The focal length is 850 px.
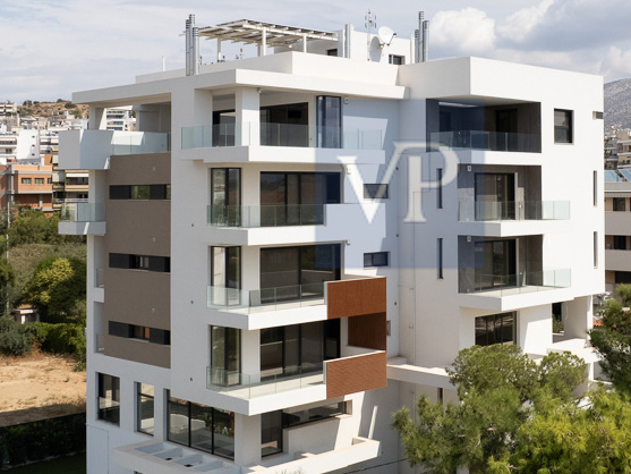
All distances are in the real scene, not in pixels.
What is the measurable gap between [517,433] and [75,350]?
3863 cm

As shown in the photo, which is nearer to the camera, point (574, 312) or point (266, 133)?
point (266, 133)

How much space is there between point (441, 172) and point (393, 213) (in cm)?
209

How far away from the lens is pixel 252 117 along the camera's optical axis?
79.6ft

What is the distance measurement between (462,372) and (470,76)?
30.0 ft

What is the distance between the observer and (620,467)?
14293 mm

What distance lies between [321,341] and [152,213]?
6528mm

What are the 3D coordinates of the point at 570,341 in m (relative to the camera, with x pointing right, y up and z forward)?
(9.26, -3.80, 30.27)

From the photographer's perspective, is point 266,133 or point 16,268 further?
point 16,268

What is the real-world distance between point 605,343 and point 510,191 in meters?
7.89

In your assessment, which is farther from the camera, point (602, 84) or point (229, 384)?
point (602, 84)

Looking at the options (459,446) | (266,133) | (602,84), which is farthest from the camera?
(602,84)

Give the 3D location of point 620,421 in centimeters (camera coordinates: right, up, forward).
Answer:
(578, -349, 1581)

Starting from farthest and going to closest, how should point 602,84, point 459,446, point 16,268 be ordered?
point 16,268 → point 602,84 → point 459,446

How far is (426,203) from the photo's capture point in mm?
27415

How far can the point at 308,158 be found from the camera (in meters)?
24.9

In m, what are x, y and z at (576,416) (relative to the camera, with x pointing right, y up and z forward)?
(5.29, -3.64, 16.99)

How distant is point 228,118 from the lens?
2613cm

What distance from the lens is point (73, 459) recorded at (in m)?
33.9

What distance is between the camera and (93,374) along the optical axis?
2933 centimetres

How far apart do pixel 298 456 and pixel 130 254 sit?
27.4 feet

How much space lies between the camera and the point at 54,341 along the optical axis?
177ft

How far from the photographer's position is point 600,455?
14.4 meters
